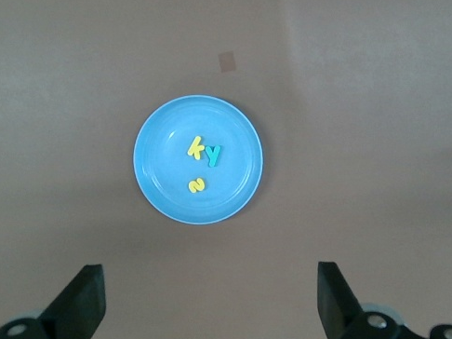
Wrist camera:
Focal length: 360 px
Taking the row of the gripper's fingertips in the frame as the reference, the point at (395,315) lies below it.
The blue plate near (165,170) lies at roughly 56.9 centimetres from the camera.
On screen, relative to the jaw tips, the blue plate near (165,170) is higher.
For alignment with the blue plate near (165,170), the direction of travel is left.
